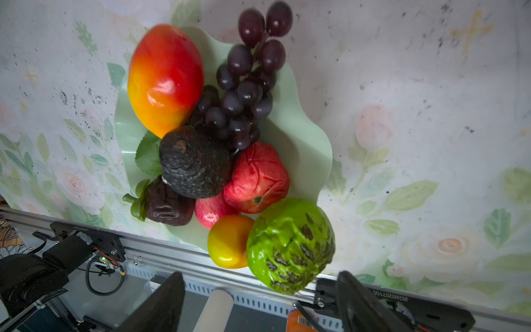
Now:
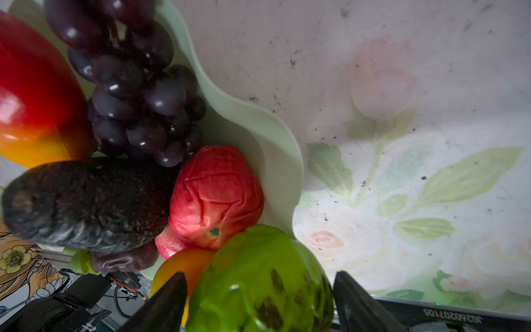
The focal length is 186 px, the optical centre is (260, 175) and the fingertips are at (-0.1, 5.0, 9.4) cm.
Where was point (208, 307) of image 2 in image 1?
[270, 231]
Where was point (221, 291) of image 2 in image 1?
[278, 222]
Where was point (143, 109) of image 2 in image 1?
[245, 110]
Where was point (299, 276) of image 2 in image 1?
[320, 218]
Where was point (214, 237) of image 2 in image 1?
[255, 203]
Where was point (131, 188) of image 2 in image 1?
[224, 155]
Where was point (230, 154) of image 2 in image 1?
[272, 150]
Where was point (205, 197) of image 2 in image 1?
[262, 173]
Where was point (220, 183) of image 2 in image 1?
[272, 166]
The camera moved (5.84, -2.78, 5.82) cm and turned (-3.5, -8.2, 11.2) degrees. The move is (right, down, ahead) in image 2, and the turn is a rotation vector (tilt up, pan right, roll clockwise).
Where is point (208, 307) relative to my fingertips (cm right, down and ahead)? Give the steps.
Same point in image 1: (270, 231)
Lens distortion: small
Without the rotation = (270, 231) rotated by (3.5, 8.2, -11.2) degrees = (306, 214)
Shift in x = 306 - 208 = 98 px
Pixels from centre = 306 - 260 = 46 px
Depth = (focal length × move right - pixels from centre × move ahead) / shift = (186 × 5.84 - 46 × 5.82) / 98 = (1086.24 - 267.72) / 98 = 818.52 / 98 = 8.4 cm
Right of the camera ≈ -2.3 cm
Down from the camera ≈ 5.5 cm
Offset = (right, down, depth) - fingertips = (-2.3, 5.5, 8.4) - (-0.1, 5.0, 9.4) = (-2.2, 0.5, -1.0) cm
Is that point where the fingertips would close? maybe
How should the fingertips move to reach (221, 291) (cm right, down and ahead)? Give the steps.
Same point in image 1: (278, 222)
Lens distortion: small
Without the rotation = (278, 222) rotated by (3.5, 8.2, -11.2) degrees = (313, 204)
Shift in x = 313 - 221 = 92 px
Pixels from centre = 313 - 260 = 53 px
Depth = (focal length × move right - pixels from centre × move ahead) / shift = (186 × 5.84 - 53 × 5.82) / 92 = (1086.24 - 308.46) / 92 = 777.78 / 92 = 8.5 cm
Right of the camera ≈ -1.8 cm
Down from the camera ≈ 4.9 cm
Offset = (right, down, depth) - fingertips = (-1.8, 4.9, 8.5) - (-0.1, 5.0, 9.4) = (-1.7, -0.1, -0.9) cm
Is that point where the fingertips would close? yes
